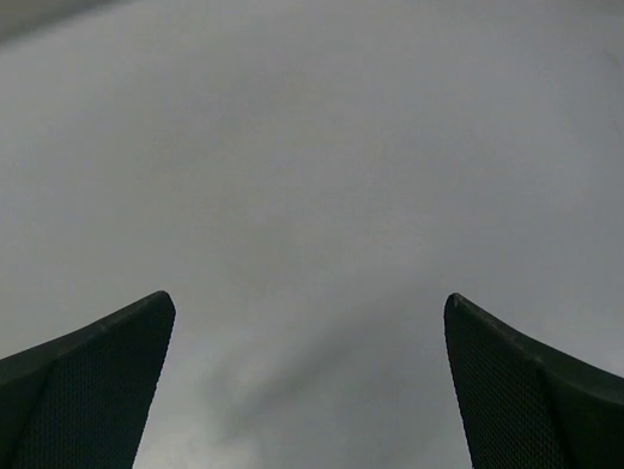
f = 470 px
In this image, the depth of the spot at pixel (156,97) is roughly 40.2 cm.
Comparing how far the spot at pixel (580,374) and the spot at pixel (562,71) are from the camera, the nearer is the spot at pixel (580,374).
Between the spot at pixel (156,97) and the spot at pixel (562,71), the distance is 38.3 cm.
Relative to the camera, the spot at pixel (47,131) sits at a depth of 38.2 cm.
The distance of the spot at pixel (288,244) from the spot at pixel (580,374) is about 29.3 cm.
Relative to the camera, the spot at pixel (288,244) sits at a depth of 36.8 cm.
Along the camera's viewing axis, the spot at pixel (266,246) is 36.6 cm out.
